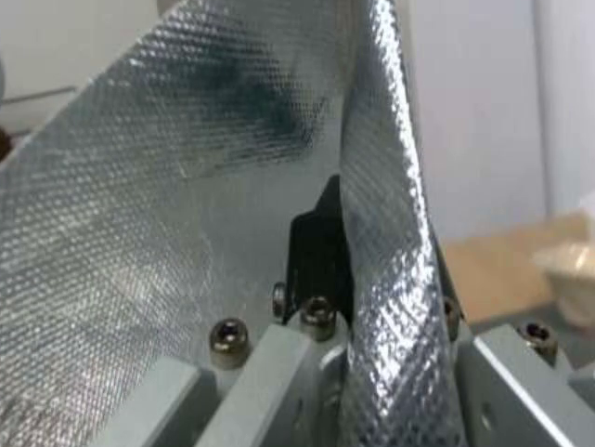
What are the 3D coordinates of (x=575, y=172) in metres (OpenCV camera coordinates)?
(0.796, -0.109, 1.258)

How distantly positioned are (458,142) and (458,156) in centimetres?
3.2

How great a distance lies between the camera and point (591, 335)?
1.797ft

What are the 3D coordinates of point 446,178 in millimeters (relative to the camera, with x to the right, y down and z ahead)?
(451, -101, 1353)

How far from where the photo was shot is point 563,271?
0.598m

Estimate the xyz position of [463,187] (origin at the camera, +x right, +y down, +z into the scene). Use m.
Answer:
(0.508, -0.083, 1.362)

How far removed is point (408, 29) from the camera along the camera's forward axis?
4.119 feet

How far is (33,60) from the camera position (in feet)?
9.283

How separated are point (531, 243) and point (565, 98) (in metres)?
0.531

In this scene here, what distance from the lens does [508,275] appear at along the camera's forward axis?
79.7 centimetres

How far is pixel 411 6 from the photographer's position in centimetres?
125.7

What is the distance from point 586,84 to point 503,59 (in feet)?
0.774

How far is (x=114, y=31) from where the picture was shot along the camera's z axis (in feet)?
9.553

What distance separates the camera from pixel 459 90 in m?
1.315

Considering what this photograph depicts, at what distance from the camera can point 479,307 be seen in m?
0.708
